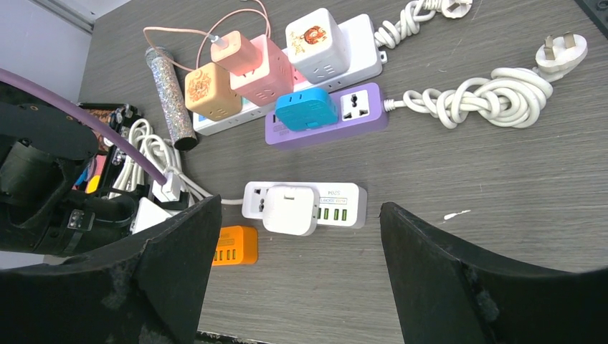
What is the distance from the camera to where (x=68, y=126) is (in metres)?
0.23

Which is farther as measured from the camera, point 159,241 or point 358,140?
point 358,140

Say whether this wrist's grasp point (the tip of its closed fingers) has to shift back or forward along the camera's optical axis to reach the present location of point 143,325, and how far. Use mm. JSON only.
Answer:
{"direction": "back", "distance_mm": 67}

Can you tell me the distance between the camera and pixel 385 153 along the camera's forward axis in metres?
0.37

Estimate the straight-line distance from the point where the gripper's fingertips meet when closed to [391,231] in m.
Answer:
0.04

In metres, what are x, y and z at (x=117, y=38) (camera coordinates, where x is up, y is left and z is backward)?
(0.323, 0.453, -0.737)

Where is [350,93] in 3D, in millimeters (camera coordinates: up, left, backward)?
(96, -55, -374)

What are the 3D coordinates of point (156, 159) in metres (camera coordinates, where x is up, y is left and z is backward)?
(0.023, 0.255, -0.528)

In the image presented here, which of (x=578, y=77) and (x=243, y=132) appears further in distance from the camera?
(x=243, y=132)

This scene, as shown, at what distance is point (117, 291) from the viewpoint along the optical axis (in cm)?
7.1

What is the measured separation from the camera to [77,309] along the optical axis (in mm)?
59

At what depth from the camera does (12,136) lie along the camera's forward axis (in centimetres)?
19.3

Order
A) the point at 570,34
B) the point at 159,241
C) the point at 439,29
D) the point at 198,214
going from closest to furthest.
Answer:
the point at 159,241 → the point at 198,214 → the point at 570,34 → the point at 439,29

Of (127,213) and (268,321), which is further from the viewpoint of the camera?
(268,321)

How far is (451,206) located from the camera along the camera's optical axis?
32.3 cm

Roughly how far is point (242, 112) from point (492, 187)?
1.082 ft

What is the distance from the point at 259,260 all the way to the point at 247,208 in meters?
0.07

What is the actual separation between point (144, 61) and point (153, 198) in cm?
50.4

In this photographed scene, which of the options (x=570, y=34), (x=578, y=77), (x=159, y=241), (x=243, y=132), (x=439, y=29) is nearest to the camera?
(x=159, y=241)

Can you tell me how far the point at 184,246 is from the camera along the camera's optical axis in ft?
0.36

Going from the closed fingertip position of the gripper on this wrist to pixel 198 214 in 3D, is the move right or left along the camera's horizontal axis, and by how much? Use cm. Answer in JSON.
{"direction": "left", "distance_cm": 3.9}

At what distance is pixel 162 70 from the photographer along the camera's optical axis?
557 millimetres

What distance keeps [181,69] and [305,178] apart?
359mm

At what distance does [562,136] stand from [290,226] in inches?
11.25

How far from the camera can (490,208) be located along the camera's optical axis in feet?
1.00

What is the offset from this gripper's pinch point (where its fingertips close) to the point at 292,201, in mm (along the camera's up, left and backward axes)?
(-16, 13, -209)

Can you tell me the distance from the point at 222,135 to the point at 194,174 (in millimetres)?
80
